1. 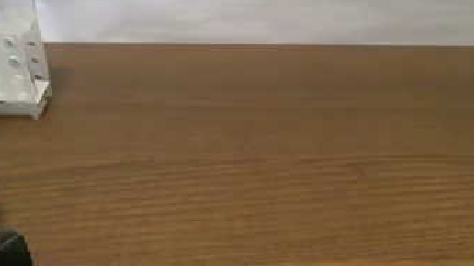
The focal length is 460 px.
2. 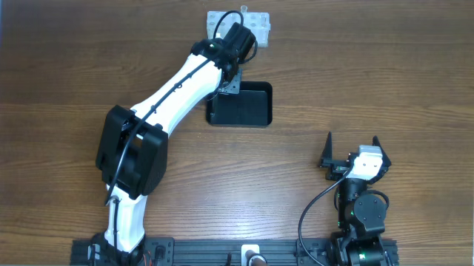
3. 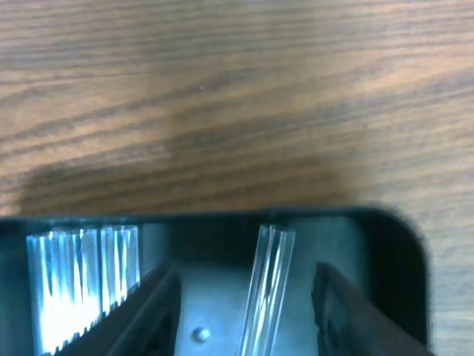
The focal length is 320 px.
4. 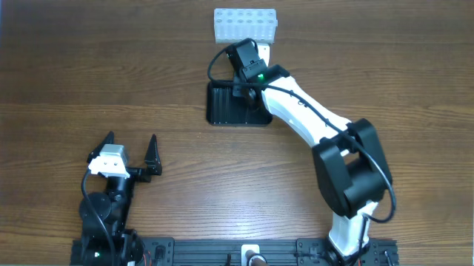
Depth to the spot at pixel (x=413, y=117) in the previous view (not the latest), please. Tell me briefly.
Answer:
Somewhere near 0.155 meters.
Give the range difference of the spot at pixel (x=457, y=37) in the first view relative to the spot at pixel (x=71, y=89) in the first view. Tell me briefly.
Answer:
Close to 0.144 meters.
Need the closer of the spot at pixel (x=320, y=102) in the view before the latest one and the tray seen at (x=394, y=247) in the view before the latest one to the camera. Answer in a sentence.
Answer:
The nearer one is the tray seen at (x=394, y=247) in the view before the latest one.
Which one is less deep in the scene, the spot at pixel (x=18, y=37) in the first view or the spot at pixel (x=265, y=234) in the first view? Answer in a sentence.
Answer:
The spot at pixel (x=265, y=234) in the first view is the nearer one.
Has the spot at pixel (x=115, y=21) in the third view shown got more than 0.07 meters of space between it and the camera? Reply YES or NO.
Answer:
YES
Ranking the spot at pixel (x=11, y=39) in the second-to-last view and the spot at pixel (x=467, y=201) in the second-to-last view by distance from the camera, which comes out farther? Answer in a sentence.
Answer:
The farther one is the spot at pixel (x=11, y=39) in the second-to-last view.
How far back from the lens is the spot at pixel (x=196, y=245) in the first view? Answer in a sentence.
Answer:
Its depth is about 0.333 meters.
